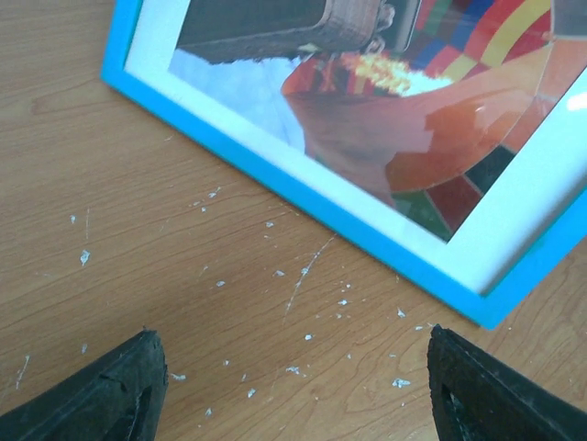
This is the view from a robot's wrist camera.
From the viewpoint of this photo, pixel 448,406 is 83 millimetres away.
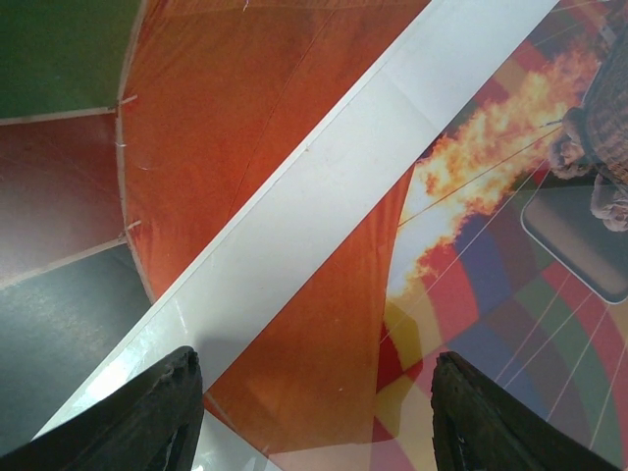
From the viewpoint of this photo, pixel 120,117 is 91 millimetres away.
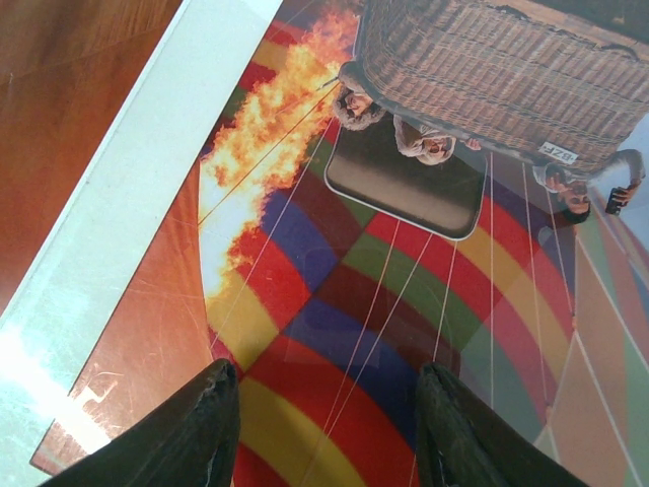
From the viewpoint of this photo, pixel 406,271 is 102 millimetres away.
